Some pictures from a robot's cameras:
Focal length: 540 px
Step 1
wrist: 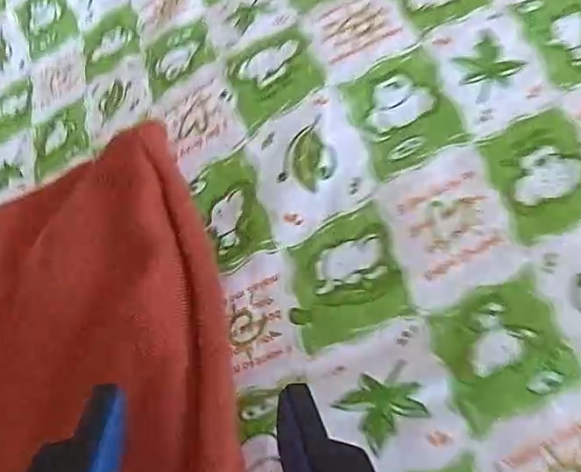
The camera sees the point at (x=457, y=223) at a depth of 18.0 centimetres.
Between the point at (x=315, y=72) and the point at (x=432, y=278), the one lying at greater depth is the point at (x=315, y=72).
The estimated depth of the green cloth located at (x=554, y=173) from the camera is 17.3 centimetres.
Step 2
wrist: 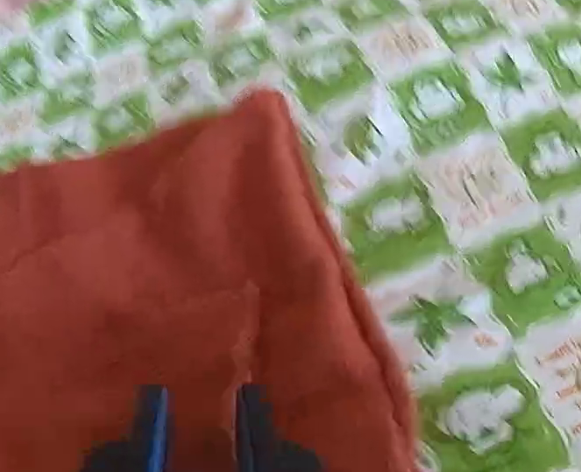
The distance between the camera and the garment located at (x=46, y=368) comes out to 20.5 centimetres.
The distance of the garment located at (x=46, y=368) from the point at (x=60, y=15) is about 27.7 centimetres.
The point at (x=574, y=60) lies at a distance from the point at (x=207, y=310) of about 21.8 centimetres.
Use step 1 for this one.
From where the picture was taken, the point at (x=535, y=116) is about 18.4 centimetres away.
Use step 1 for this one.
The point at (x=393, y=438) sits 15.2 centimetres from the camera.
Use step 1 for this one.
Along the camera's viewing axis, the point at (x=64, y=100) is 28.9 centimetres out.
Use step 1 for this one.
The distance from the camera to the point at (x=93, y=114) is 27.2 centimetres.
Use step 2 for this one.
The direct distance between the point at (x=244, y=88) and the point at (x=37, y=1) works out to 22.2 centimetres.
